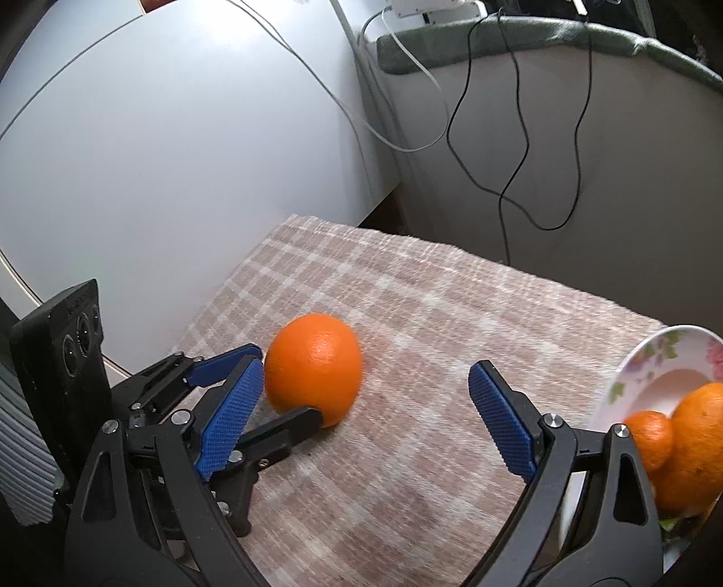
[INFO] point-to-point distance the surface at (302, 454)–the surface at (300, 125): 16.6 in
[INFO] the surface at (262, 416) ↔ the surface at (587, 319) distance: 10.1 in
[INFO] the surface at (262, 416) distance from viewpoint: 7.6 in
